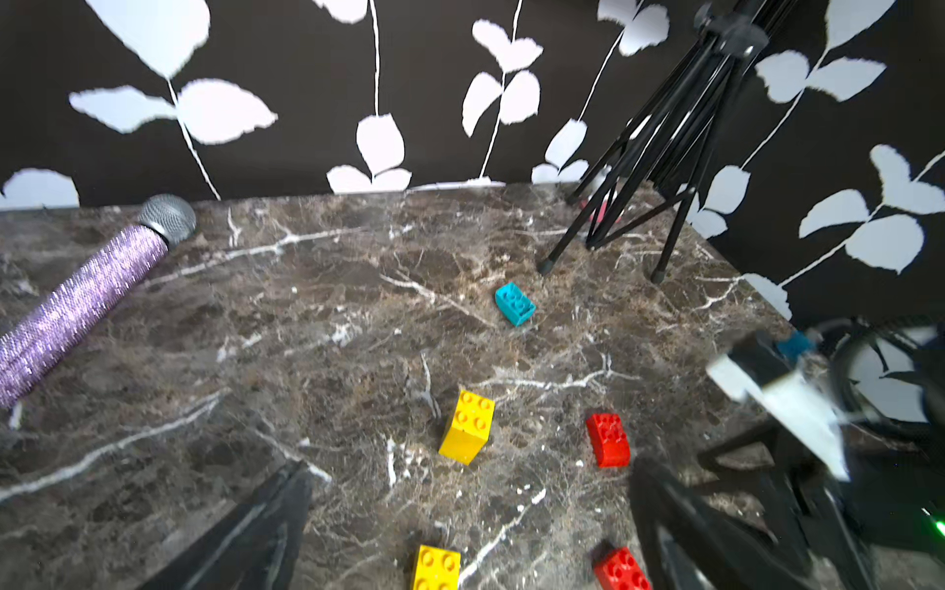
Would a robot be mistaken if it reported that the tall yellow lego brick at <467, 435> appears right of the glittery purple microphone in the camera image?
no

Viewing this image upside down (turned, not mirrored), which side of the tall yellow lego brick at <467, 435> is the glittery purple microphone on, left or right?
right

